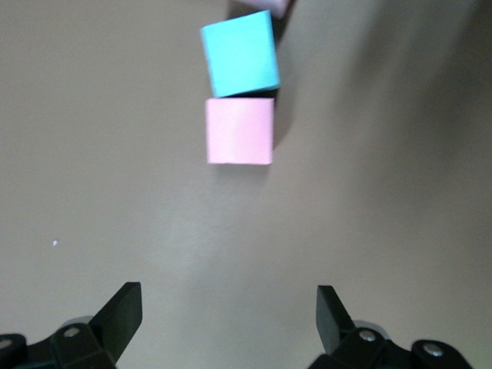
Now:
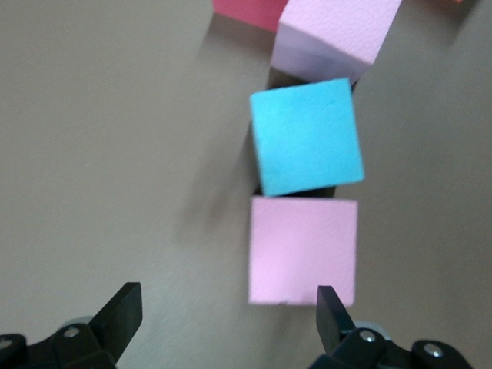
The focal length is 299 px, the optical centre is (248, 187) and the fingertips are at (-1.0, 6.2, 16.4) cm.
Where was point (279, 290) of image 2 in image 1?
[225, 155]
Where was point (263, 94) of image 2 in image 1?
[211, 25]
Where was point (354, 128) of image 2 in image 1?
[272, 48]
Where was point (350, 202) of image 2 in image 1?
[268, 100]
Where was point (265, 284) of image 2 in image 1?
[217, 152]
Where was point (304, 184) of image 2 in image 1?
[240, 88]
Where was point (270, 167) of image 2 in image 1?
[218, 78]
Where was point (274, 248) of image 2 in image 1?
[221, 130]
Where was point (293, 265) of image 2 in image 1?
[233, 140]
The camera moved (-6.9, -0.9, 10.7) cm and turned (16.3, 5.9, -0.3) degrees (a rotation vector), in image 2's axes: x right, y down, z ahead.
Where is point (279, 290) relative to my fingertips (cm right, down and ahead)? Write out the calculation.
Match in image 1: (225, 155)
Lens distortion: small
Corrected for the turn = (225, 155) rotated by (-16.3, -5.9, 0.3) degrees = (193, 241)
Parallax in x = 193 − 279 = -86 px
Pixels from centre = 193 − 248 = -55 px
Depth = (focal length × move right − pixels from centre × move ahead) ÷ parallax = (299 × (-6.9) − (-55) × 10.7) ÷ (-86) = (-2063.1 − (-588.5)) ÷ (-86) = -1474.6 ÷ (-86) = 17.1 cm
Right of the camera = (x − centre x) × depth ÷ focal length = (279 − 248) × 17.1 ÷ 299 = 1.8 cm
Down from the camera = (y − centre y) × depth ÷ focal length = (290 − 187) × 17.1 ÷ 299 = 5.9 cm
From the fingertips = (right, down, depth) − fingertips = (1.8, 5.9, 17.1) − (-1.0, 6.2, 16.4) = (2.8, -0.3, 0.7) cm
Between the fingers? maybe
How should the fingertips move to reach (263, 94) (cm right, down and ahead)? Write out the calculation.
Match in image 1: (211, 25)
Lens distortion: small
Corrected for the turn = (211, 25) rotated by (-16.3, -5.9, 0.3) degrees = (185, 121)
Parallax in x = 185 − 263 = -78 px
Pixels from centre = 185 − 248 = -63 px
Depth = (focal length × move right − pixels from centre × move ahead) ÷ parallax = (299 × (-6.9) − (-63) × 10.7) ÷ (-78) = (-2063.1 − (-674.1)) ÷ (-78) = -1389 ÷ (-78) = 17.8 cm
Right of the camera = (x − centre x) × depth ÷ focal length = (263 − 248) × 17.8 ÷ 299 = 0.9 cm
Down from the camera = (y − centre y) × depth ÷ focal length = (94 − 187) × 17.8 ÷ 299 = -5.5 cm
From the fingertips = (right, down, depth) − fingertips = (0.9, -5.5, 17.8) − (-1.0, 6.2, 16.4) = (1.9, -11.7, 1.4) cm
Between the fingers? no
